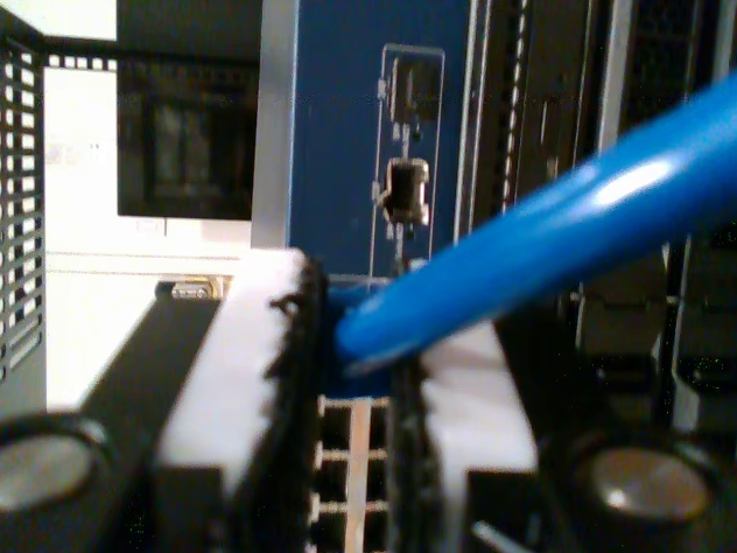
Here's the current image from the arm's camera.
Say the depth of point <367, 107>. Report lengths in millimeters.
The depth is 180 millimetres.
Say the depth of point <523, 82>. Report lengths in millimeters.
The depth is 176 millimetres.
Say the depth of point <556, 114>. Report lengths in millimeters.
The depth is 179 millimetres.
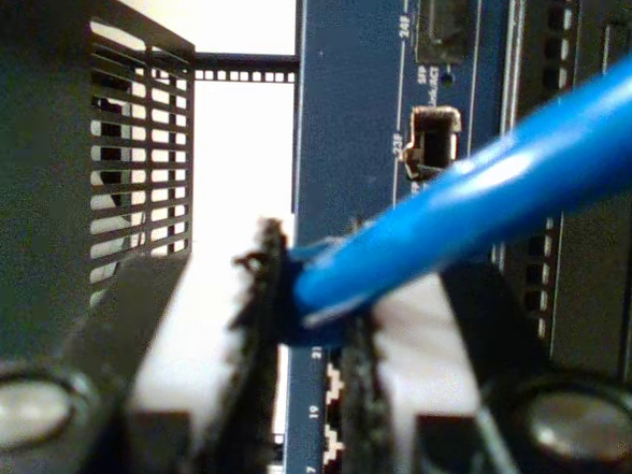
Say the depth of the dark navy metal switch panel at <358, 106>. Report lengths in millimeters.
The depth is 146 millimetres.
Say the depth of point <139, 428>. Report lengths in millimeters.
The depth is 61 millimetres.
Say the depth of point <604, 67>. Report lengths in millimeters.
The depth is 130 millimetres.
